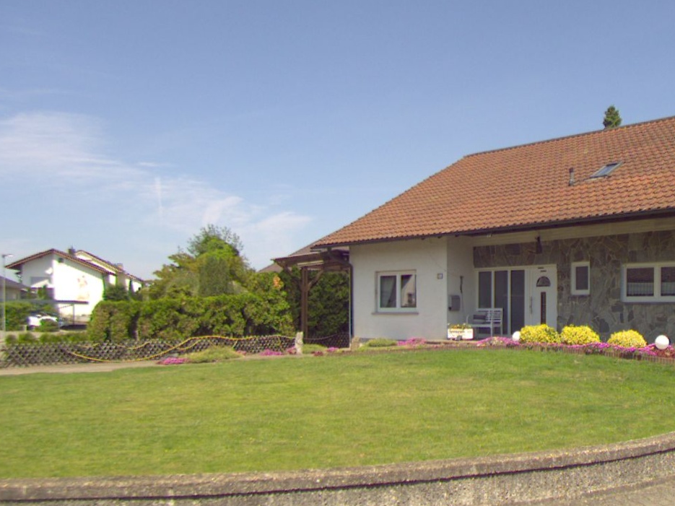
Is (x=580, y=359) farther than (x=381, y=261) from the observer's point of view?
No

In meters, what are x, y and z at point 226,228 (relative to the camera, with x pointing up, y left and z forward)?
(1.66, 7.80, 54.72)

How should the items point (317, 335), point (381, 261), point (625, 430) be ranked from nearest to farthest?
point (625, 430) < point (381, 261) < point (317, 335)

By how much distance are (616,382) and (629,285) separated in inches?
269

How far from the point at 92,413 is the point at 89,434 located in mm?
1626

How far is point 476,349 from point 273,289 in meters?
12.1

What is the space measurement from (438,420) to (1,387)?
935cm

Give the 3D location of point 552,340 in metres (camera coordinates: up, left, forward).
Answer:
(-2.03, -5.26, 16.94)

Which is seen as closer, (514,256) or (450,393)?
(450,393)

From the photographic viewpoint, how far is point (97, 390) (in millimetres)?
13414

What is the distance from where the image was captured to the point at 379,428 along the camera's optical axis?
856cm

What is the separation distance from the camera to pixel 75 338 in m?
23.6

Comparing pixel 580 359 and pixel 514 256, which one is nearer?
pixel 580 359

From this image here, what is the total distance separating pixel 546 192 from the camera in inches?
780

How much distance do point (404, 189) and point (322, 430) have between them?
20046mm

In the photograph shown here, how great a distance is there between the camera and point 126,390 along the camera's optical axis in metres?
13.0

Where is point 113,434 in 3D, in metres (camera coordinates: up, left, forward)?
(-2.03, 2.54, 8.74)

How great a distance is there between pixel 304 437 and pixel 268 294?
1922cm

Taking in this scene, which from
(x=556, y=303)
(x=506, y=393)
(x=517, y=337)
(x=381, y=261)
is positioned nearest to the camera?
(x=506, y=393)

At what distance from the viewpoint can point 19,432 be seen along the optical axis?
9119 millimetres

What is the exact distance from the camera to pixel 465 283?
71.7 feet

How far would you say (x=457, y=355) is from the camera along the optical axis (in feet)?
51.9

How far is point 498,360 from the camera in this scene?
1465 centimetres
